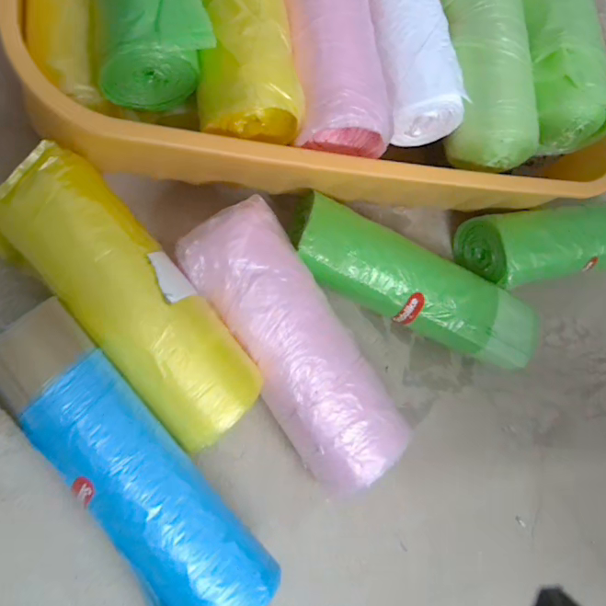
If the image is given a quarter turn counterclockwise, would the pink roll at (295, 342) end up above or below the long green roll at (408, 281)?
Below
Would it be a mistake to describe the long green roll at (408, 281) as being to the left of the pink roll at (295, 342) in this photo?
Yes
